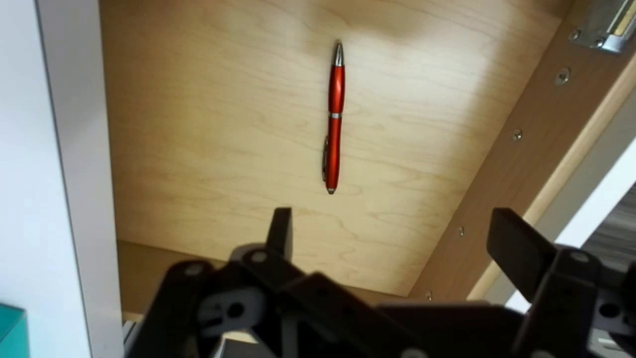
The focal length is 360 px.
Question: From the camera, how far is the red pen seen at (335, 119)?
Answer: Around 12.1 inches

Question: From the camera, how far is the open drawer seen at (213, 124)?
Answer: Around 12.7 inches

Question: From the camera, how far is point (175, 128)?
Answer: Around 12.9 inches

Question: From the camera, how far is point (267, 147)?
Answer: Around 13.2 inches

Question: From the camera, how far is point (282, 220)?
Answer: Around 5.6 inches

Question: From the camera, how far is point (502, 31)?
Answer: Around 10.8 inches

